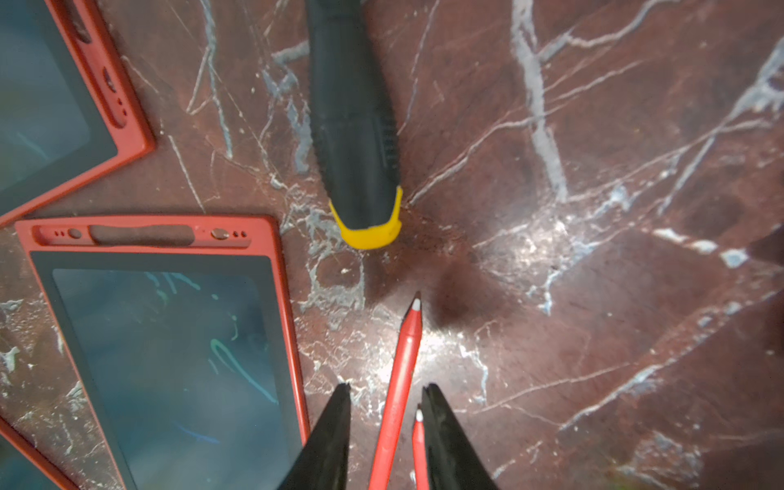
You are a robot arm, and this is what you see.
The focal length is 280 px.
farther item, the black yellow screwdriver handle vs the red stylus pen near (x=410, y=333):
the red stylus pen
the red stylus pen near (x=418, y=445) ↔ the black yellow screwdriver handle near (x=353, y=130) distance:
133 mm
